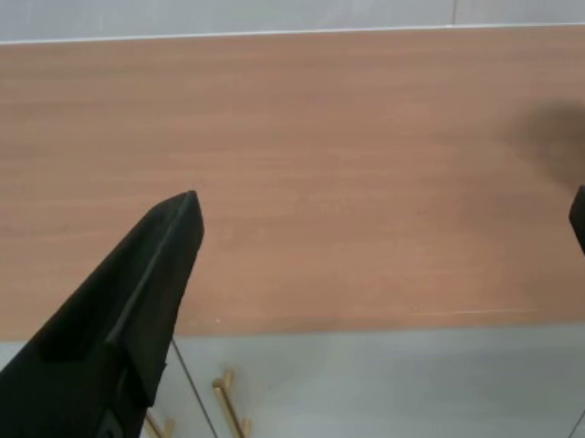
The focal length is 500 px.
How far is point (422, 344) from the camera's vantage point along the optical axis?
1.364 feet

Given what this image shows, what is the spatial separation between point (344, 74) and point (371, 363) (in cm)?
44.0

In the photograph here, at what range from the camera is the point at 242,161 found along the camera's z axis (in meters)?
0.56

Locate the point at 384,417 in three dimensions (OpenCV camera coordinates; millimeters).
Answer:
(98, 212, 519)

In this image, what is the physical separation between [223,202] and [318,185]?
0.10 meters

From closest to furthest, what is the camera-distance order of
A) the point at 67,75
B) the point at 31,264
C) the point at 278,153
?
the point at 31,264 < the point at 278,153 < the point at 67,75

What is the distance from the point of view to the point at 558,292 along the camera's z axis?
377 millimetres

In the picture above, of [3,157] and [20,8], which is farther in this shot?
[20,8]

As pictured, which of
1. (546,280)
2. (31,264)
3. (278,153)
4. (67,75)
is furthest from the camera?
(67,75)

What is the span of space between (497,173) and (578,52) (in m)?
0.38

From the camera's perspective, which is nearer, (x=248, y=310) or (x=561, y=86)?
(x=248, y=310)

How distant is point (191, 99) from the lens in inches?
27.05

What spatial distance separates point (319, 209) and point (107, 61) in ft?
1.66

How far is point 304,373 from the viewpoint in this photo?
1.471 ft

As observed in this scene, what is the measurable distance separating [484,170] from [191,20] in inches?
22.76

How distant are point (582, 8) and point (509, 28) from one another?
126mm

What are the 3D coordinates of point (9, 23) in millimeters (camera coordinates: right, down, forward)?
(-462, -323, 882)

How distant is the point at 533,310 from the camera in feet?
1.21

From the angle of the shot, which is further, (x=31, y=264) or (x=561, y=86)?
(x=561, y=86)

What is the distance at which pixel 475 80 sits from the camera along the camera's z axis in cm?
67.3

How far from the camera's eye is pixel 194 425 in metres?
0.53

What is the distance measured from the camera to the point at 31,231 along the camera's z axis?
50.3 cm

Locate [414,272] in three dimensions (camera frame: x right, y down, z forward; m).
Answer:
(0.103, 0.045, 0.410)
